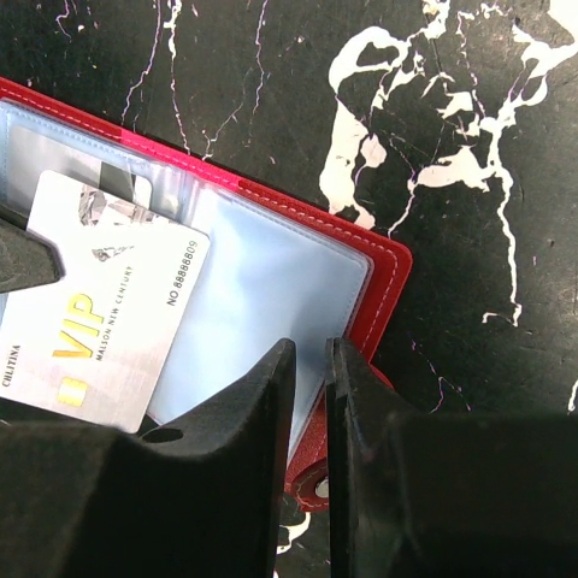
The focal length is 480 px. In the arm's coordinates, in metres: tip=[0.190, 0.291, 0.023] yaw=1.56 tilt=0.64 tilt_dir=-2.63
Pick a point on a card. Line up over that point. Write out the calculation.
Card: at (84, 342)
Spot straight below the gripper: (312, 344)
Offset right in the picture ≈ -0.080 m
Offset up in the picture ≈ -0.006 m
Picture right, in the arm's axes = (cos(yaw), sin(yaw)) = (cos(1.56), sin(1.56)) = (0.011, 1.000)
Picture up, in the arm's axes = (-sin(yaw), cos(yaw)) = (-1.000, 0.011)
Move = offset right * picture right + offset up * picture up = -0.080 * (0.011, 1.000) + (-0.006) * (-1.000, 0.011) = (0.005, -0.080) m
Target = tip + move = (0.190, 0.291) + (0.005, -0.080) = (0.195, 0.211) m
Distance to move = sqrt(0.005^2 + (-0.080)^2) = 0.080 m
Lined up before the move (within 0.02 m)? 0.080 >= 0.02, so no
